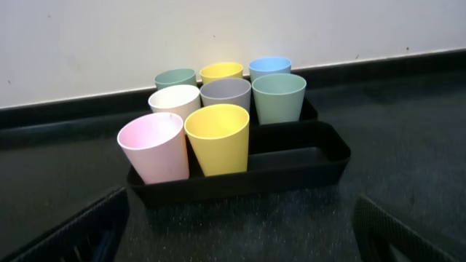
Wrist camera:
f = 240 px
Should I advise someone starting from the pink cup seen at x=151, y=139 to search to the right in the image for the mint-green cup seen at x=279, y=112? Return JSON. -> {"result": "yes"}
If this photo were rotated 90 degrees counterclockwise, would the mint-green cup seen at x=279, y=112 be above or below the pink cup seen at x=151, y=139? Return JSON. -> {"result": "above"}
